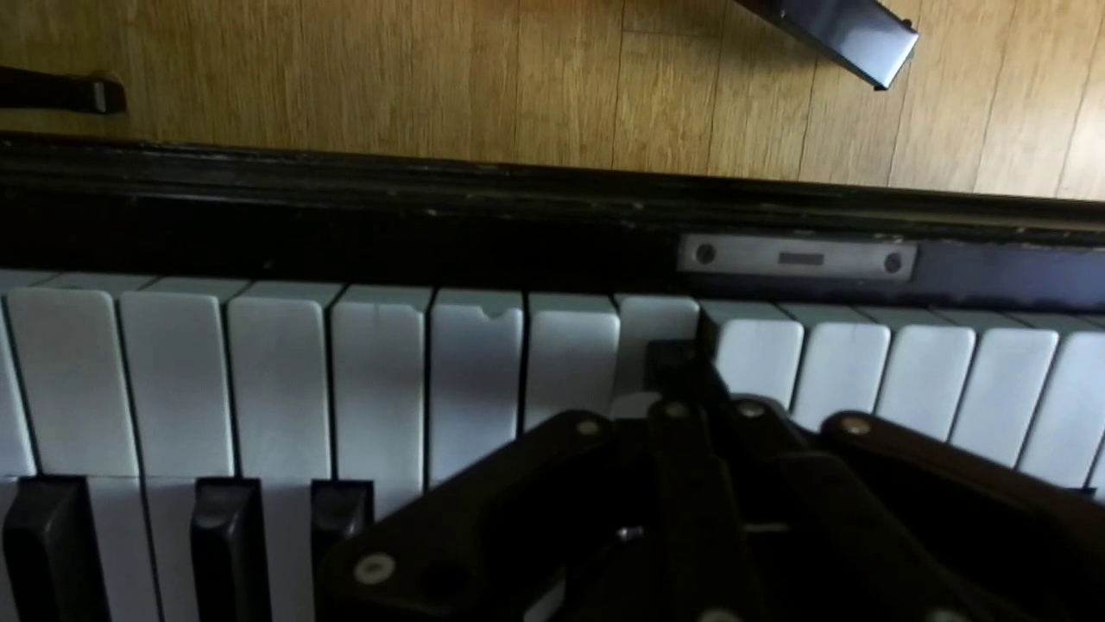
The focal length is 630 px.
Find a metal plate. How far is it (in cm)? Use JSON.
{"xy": [798, 258], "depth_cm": 17.7}
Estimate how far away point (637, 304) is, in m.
0.168
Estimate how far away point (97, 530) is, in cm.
16.1
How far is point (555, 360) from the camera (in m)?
0.158
